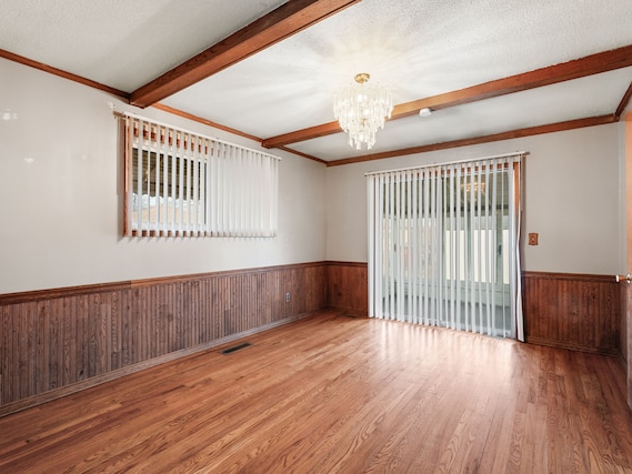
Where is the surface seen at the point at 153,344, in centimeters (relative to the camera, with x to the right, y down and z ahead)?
(-155, 103, 304)

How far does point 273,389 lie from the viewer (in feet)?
8.52

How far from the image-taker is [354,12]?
186cm

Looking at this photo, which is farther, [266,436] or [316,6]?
[266,436]

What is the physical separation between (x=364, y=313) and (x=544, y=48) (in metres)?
3.85

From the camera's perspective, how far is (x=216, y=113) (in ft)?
11.0

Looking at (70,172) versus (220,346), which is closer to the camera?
(70,172)

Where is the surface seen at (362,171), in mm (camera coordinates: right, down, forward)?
(730, -1037, 5137)

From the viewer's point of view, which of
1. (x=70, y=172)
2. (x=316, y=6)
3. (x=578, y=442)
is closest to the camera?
(x=316, y=6)

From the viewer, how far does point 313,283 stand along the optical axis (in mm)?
5154

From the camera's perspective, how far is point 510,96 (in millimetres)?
2971

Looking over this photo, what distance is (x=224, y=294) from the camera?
3757 millimetres

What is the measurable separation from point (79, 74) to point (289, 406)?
10.0 feet

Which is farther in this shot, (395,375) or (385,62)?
(395,375)

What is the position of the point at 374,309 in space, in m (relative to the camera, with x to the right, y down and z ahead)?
(0.89, 1.10, 4.95)

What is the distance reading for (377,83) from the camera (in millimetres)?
2659

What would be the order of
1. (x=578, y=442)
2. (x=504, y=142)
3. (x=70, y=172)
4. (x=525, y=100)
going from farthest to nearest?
(x=504, y=142), (x=525, y=100), (x=70, y=172), (x=578, y=442)

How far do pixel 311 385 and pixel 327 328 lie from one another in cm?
170

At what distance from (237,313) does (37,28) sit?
3.06 m

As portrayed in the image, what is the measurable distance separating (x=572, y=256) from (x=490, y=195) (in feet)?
3.52

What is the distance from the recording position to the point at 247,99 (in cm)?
300

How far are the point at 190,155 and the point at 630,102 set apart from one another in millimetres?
4174

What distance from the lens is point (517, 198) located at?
3.93m
